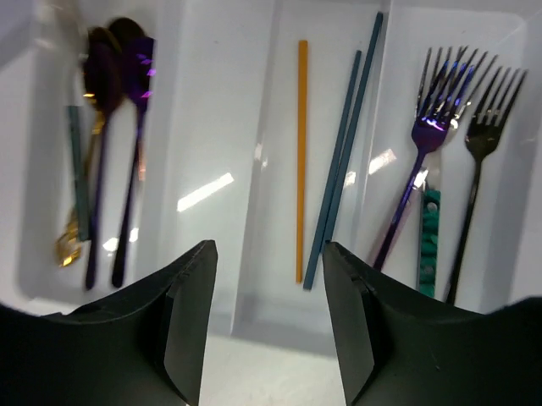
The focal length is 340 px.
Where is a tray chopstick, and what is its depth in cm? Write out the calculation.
Position in the image: (301, 161)
Edge pixels: (300, 282), (303, 41)
Apparent size = √((303 − 300)² + (282 − 41)²) = 241 px
Actual size ≈ 18.7 cm
Depth = focal length × actual size / apparent size = 340 × 18.7 / 241 = 26.4 cm
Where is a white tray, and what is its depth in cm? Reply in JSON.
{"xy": [222, 93], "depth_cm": 26.7}
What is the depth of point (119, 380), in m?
0.06
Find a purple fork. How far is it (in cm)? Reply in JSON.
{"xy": [428, 135], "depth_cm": 23.6}
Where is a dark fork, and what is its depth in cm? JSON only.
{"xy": [478, 153], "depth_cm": 24.0}
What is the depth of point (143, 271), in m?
0.28
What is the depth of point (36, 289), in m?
0.27
